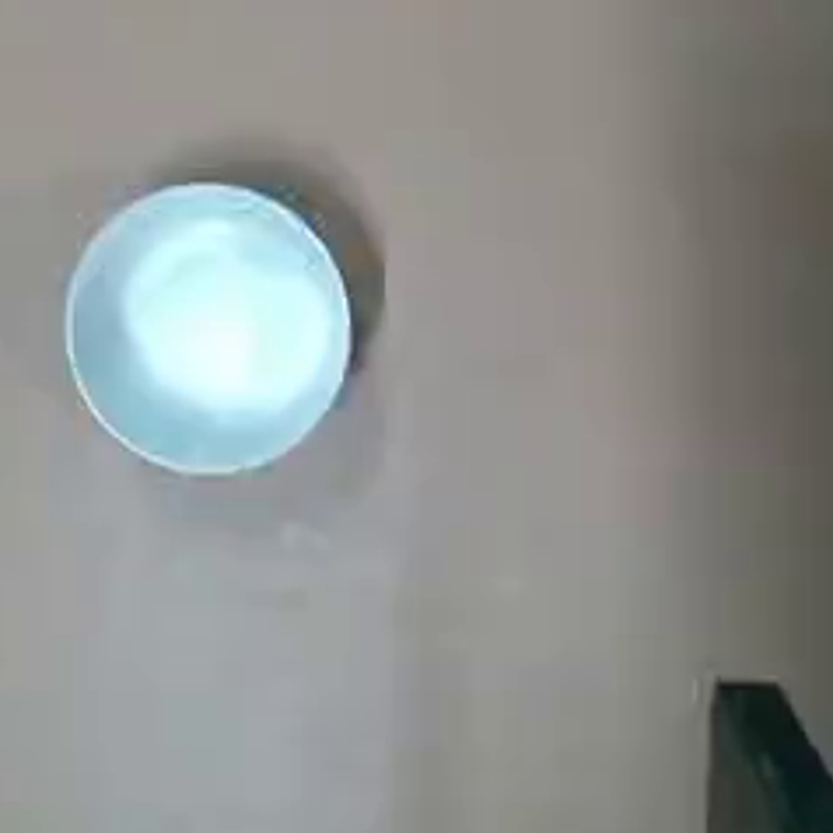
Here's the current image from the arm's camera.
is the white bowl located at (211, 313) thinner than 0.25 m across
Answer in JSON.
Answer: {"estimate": true}
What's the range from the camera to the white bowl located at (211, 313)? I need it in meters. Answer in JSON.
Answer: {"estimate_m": 0.601}
